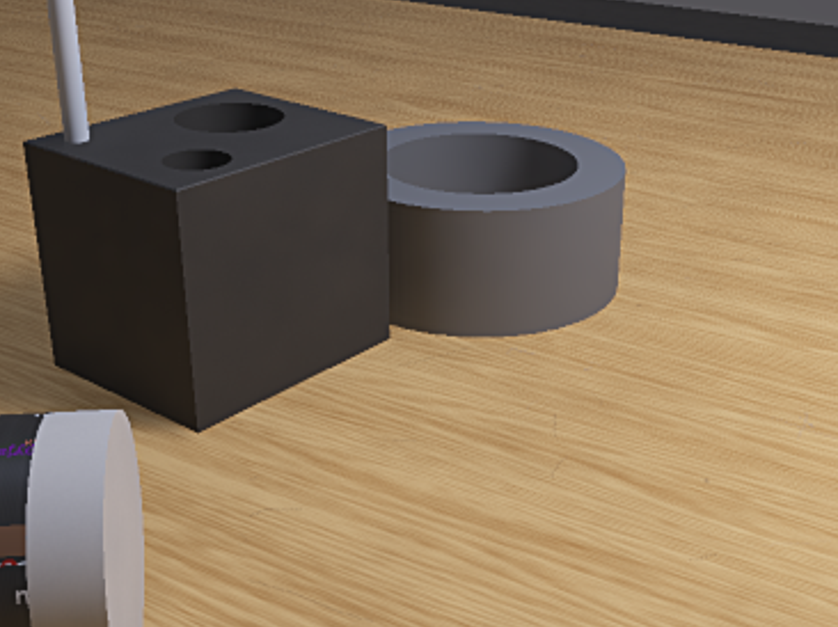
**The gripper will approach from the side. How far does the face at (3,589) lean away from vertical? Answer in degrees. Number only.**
22

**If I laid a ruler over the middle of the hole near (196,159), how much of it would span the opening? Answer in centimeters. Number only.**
2.1

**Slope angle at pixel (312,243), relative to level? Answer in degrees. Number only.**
90

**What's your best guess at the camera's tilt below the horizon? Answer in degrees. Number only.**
24

